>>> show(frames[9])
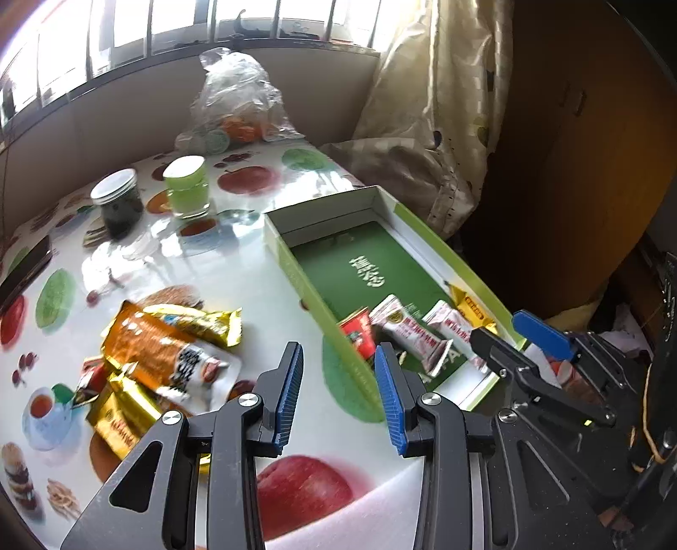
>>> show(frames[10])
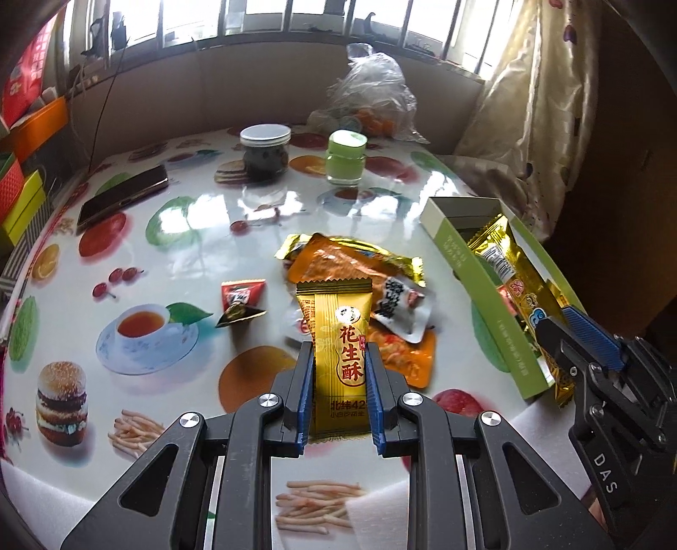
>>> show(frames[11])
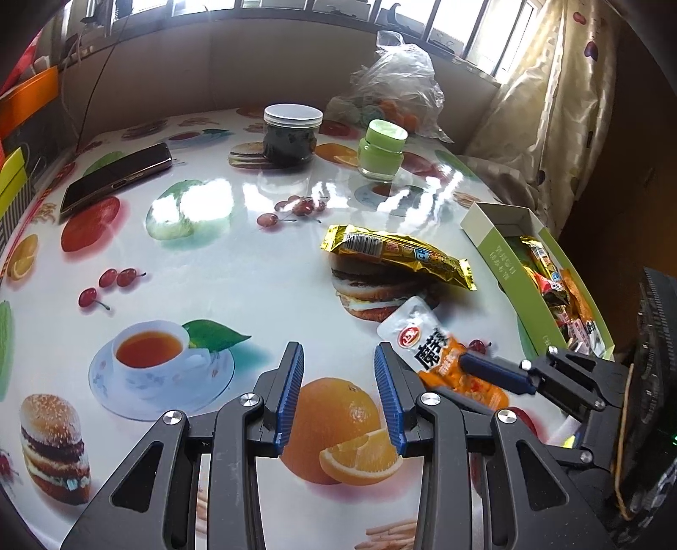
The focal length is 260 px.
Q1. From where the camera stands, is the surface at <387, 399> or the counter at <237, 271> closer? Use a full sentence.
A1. From the camera's viewpoint, the closer of the surface at <387, 399> and the counter at <237, 271> is the surface at <387, 399>.

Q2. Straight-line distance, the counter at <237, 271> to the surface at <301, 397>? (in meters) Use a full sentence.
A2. The direct distance between the counter at <237, 271> and the surface at <301, 397> works out to 0.099 m.

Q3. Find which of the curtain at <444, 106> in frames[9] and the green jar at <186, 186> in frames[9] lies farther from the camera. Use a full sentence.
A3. Looking at the curtain at <444, 106> in frames[9] and the green jar at <186, 186> in frames[9], the one further back is the curtain.

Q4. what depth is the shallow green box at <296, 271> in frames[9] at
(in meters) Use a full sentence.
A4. The shallow green box at <296, 271> in frames[9] has a depth from the camera of 0.205 m.

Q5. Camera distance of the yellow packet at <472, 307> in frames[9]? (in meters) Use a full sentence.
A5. The depth of the yellow packet at <472, 307> in frames[9] is 0.214 m.

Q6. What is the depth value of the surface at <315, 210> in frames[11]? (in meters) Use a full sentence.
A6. The depth at the surface at <315, 210> in frames[11] is 0.237 m.

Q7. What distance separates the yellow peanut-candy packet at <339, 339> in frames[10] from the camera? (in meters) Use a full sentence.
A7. The camera is separated from the yellow peanut-candy packet at <339, 339> in frames[10] by 0.112 m.

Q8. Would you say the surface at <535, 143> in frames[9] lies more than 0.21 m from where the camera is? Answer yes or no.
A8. yes

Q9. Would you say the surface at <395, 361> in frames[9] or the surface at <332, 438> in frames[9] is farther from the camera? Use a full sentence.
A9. As for the surface at <395, 361> in frames[9] and the surface at <332, 438> in frames[9], the farther away is the surface at <332, 438> in frames[9].

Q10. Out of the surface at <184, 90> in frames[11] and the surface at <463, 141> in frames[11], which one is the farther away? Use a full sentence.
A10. Between the surface at <184, 90> in frames[11] and the surface at <463, 141> in frames[11], the greater distance from the camera belongs to the surface at <463, 141> in frames[11].

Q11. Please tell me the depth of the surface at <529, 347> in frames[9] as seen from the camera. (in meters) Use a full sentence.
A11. From where the picture was taken, the surface at <529, 347> in frames[9] is about 0.208 m away.

